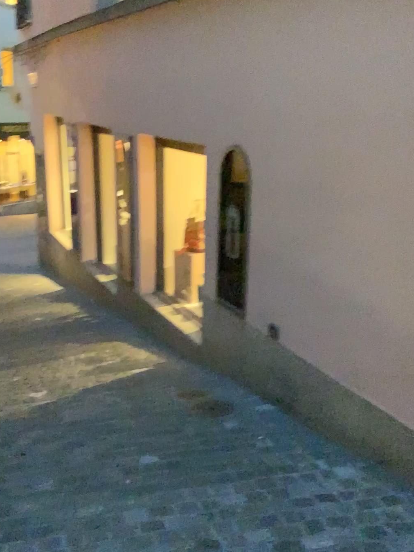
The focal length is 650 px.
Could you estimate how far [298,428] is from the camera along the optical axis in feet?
11.5

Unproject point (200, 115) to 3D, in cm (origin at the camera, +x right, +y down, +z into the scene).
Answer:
(-5, -118, 481)

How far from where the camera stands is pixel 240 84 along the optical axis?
413cm

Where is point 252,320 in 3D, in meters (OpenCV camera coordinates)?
(0.30, 0.29, 4.26)

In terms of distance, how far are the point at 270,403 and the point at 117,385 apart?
1.07 metres

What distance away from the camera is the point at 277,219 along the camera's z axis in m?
3.81

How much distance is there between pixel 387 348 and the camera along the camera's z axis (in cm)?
296

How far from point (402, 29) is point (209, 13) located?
215cm

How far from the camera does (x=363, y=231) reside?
3.05m

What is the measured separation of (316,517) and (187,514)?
1.68ft

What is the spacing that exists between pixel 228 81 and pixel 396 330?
2.20 meters

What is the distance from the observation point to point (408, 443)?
2.85 m

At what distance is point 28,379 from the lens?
452 cm

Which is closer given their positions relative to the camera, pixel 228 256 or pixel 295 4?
pixel 295 4

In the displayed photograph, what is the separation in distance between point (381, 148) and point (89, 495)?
197 centimetres

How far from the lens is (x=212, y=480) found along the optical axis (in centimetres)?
290

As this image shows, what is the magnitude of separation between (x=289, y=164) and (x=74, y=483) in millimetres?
2001

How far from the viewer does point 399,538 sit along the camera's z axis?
2331mm

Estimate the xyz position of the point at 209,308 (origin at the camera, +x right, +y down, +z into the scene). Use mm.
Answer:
(19, 242, 4844)
